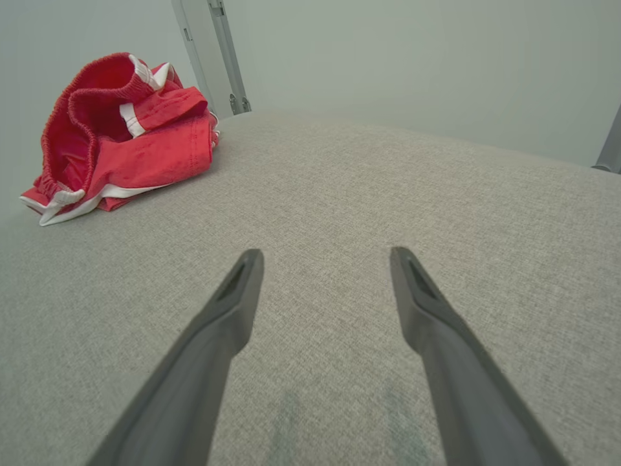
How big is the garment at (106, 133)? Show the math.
Physical size ~ 16.7 cm
Edges: (43, 159), (201, 95)
Apparent size = sqrt((201 - 43)**2 + (159 - 95)**2) = 170 px
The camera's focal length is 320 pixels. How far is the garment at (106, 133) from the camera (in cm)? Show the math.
Depth = focal length * physical size / apparent size = 320 * 16.7 / 170 = 31.4 cm
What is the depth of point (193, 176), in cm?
34.2
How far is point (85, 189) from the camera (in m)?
0.31
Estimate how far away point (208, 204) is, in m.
0.30
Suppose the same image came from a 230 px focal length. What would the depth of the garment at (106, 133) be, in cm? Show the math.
Depth = focal length * physical size / apparent size = 230 * 16.7 / 170 = 22.6 cm
